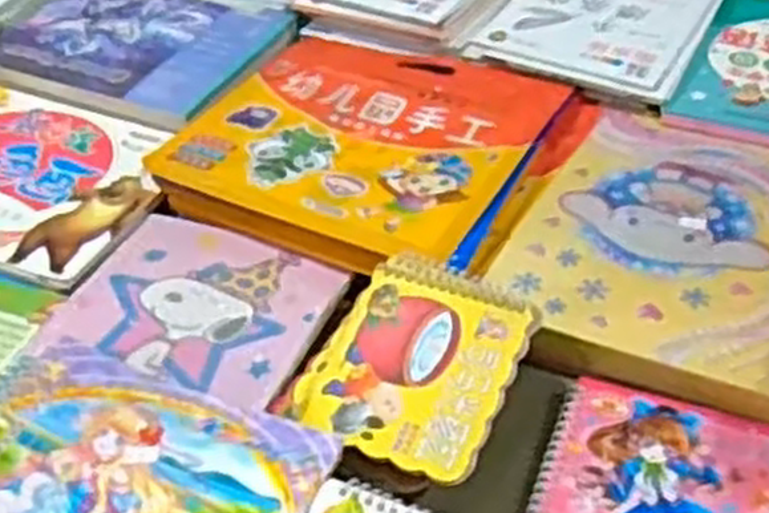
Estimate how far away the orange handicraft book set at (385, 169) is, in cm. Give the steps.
Opposite edges: (147, 166), (572, 89)
Actual span ≈ 38.4 cm
Apparent span = sqrt((572 - 147)^2 + (166 - 89)^2) = 432 px
Focal length ≈ 1050 px
Distance from the camera = focal length * actual span / apparent span = 1050 * 38.4 / 432 = 93.3 cm
